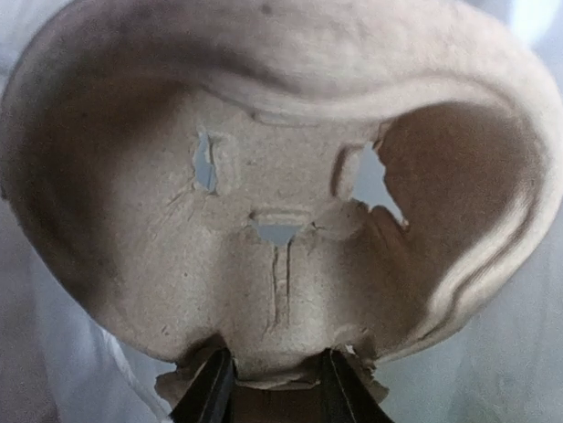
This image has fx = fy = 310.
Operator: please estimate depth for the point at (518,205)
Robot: 0.062 m
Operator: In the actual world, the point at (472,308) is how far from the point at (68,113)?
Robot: 0.118 m
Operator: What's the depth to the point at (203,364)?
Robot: 0.085 m
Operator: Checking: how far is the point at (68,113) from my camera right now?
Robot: 0.056 m
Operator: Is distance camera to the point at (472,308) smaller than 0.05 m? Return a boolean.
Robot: False
